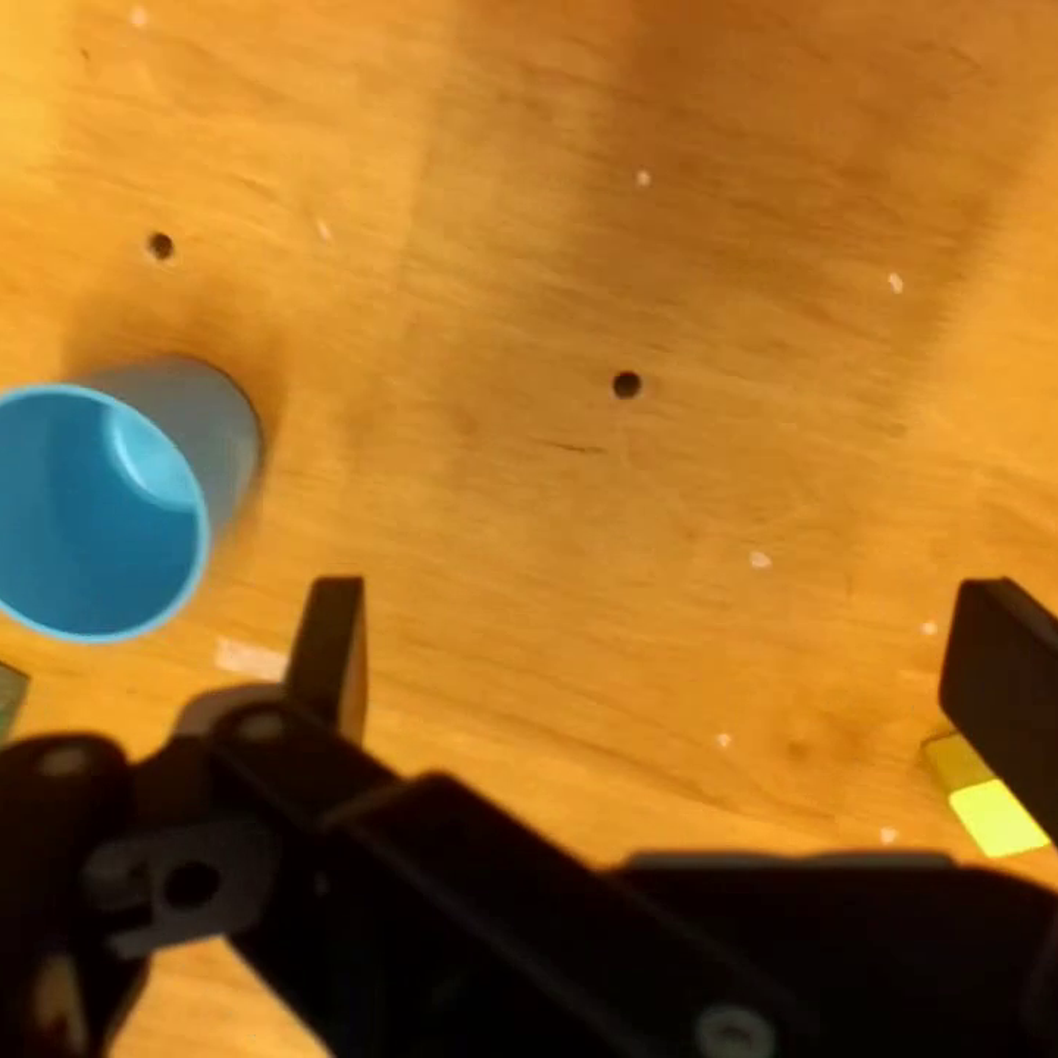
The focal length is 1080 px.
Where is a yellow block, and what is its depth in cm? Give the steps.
Position in the image: (1005, 839)
Endpoints: (930, 741), (1021, 851)
Size in the image = sqrt((1021 - 930)^2 + (851 - 741)^2) = 143 px
True size ≈ 4.9 cm
Distance = focal length * true size / size in the image = 1080 * 4.9 / 143 = 37.0 cm
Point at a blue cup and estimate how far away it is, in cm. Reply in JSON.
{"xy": [105, 460], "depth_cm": 37.5}
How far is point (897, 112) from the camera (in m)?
0.319
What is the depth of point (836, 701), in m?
0.388
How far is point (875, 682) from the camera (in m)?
0.383
